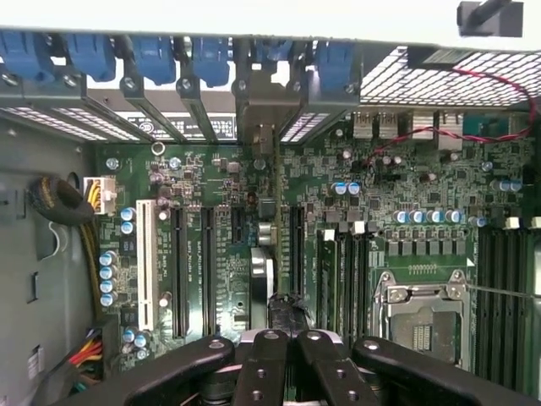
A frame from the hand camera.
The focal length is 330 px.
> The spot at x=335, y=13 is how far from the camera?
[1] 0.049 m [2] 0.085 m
2
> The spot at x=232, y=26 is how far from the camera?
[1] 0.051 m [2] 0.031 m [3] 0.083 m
3
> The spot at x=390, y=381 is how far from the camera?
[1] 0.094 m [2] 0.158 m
1
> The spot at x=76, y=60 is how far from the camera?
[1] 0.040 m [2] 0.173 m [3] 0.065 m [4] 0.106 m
4
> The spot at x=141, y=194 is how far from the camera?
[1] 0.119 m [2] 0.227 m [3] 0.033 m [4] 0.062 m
2
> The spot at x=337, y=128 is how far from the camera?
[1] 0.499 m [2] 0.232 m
2
